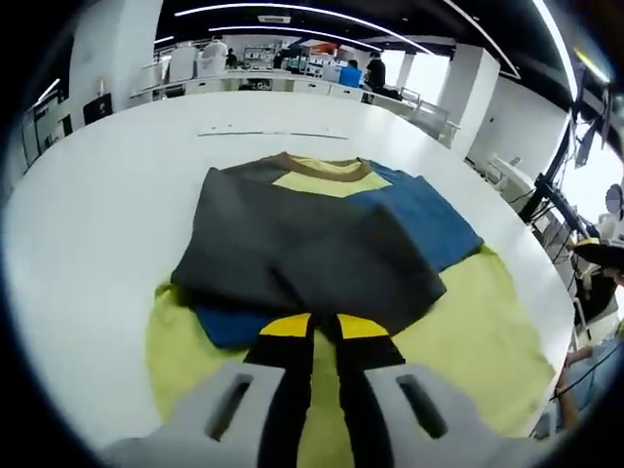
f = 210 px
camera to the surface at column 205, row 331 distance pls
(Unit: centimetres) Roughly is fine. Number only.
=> 10
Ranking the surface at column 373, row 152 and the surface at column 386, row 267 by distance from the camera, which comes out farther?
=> surface at column 373, row 152
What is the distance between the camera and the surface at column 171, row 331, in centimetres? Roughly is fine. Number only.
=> 9
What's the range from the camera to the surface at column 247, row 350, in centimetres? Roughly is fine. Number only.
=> 10
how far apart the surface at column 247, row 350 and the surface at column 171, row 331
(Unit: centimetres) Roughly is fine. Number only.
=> 5
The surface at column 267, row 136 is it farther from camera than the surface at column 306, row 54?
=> No.
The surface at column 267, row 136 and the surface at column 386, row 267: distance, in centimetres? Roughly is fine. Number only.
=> 31
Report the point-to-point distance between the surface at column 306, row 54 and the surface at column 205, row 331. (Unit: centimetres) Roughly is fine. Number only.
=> 630
